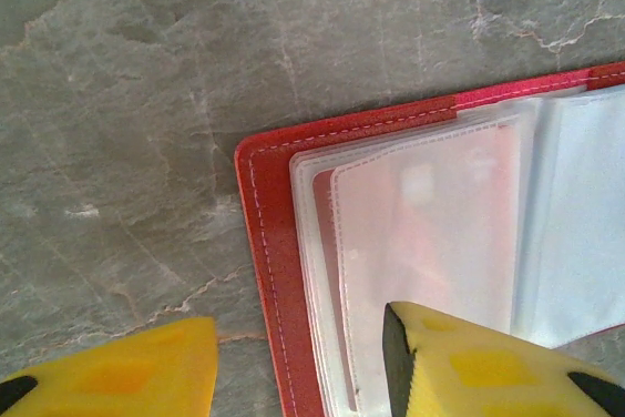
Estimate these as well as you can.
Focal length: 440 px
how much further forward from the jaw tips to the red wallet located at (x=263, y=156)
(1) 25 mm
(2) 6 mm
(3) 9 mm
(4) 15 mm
(1)
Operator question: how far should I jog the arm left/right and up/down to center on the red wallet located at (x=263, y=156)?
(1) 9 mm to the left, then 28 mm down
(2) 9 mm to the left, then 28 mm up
(2)
